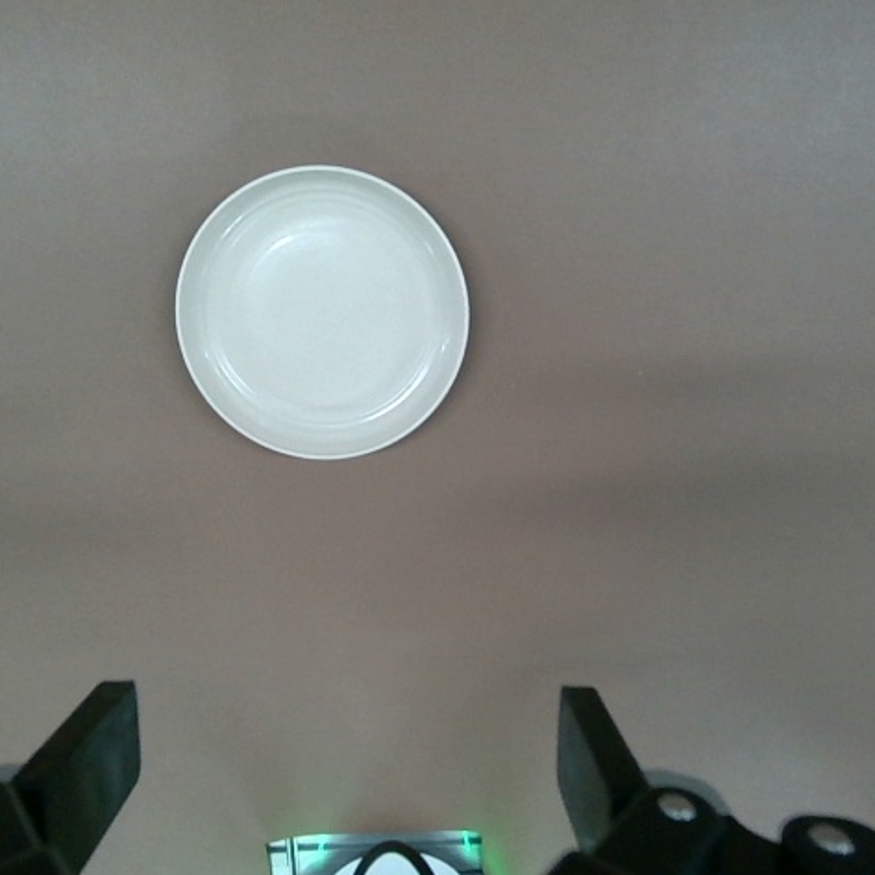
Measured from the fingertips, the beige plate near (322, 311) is 0.38m away.
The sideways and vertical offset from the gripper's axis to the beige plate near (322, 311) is 0.04m to the left and 0.11m up.
